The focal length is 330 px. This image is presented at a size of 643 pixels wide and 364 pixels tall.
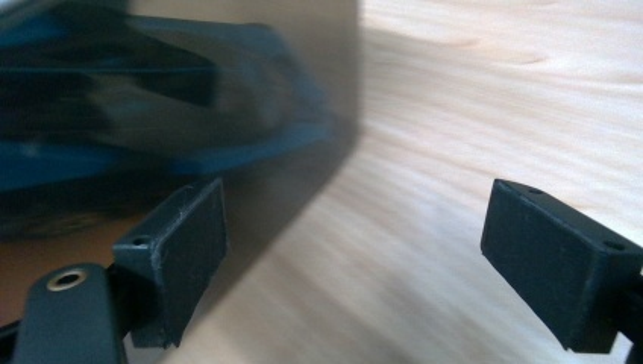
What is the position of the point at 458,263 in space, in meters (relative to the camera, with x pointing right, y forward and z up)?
(0.056, 0.134, -0.033)

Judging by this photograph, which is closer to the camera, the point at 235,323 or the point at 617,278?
the point at 617,278

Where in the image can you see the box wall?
[188, 91]

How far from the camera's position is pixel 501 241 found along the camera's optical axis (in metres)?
0.087

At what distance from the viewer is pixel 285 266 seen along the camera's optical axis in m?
0.149

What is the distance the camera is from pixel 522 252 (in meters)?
0.081

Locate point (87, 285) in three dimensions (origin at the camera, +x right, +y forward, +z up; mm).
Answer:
(-42, 58, -19)

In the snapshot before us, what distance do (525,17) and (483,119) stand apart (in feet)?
0.347

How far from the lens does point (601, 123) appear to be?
16.1cm

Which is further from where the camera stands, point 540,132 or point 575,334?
point 540,132

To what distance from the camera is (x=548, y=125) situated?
167mm

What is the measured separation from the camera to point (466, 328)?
12.0 cm

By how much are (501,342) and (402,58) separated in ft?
0.584

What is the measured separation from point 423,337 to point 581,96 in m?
0.153

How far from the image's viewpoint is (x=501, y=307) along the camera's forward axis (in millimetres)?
122

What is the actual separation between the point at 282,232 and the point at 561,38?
0.681ft

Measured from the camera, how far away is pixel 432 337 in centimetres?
12.1

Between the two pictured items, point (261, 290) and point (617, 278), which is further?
point (261, 290)
